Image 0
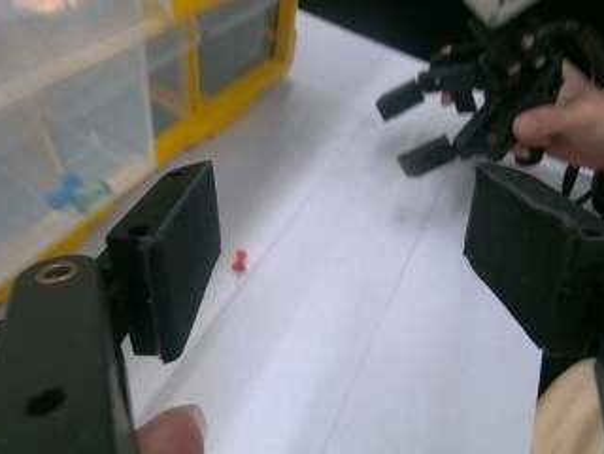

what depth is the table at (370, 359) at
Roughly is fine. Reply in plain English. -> Looks like 255 millimetres.
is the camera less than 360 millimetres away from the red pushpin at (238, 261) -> Yes
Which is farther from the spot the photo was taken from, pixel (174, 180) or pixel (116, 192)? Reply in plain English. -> Pixel (116, 192) is further away.
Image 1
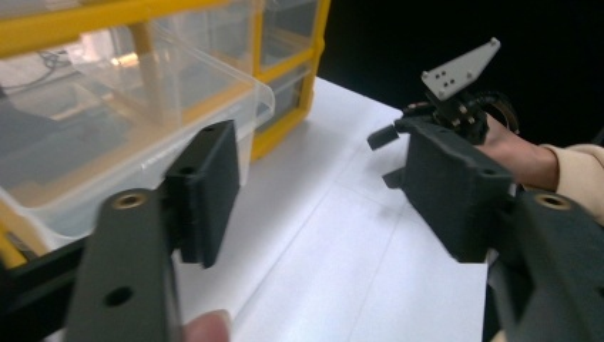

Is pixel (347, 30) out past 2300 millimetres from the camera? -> No
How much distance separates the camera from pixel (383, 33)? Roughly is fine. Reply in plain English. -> 890 millimetres or so.
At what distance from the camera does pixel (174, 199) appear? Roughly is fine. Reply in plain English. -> Close to 82 millimetres.
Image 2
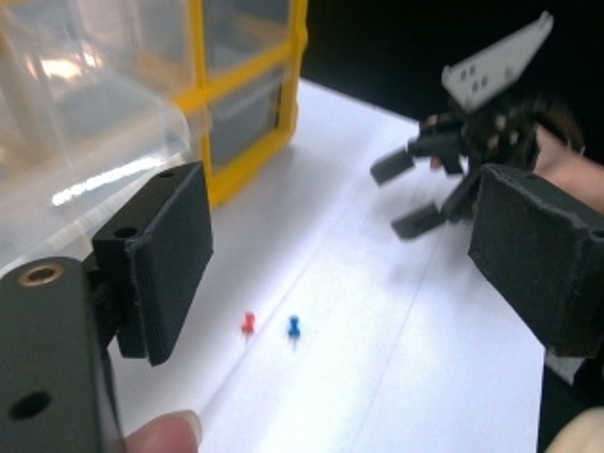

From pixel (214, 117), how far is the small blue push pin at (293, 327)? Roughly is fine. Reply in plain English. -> Close to 173 millimetres.
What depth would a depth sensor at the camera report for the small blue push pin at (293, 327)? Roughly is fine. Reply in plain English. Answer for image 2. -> I'd estimate 305 millimetres.
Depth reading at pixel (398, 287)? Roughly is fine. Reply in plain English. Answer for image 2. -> It's roughly 347 millimetres from the lens.
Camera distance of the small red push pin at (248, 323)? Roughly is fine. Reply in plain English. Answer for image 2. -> Roughly 303 millimetres from the viewpoint.
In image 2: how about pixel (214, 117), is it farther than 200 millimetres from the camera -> Yes
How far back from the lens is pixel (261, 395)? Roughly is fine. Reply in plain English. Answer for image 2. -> Somewhere near 271 millimetres.
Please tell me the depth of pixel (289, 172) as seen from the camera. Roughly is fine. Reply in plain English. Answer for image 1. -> That's 406 millimetres.
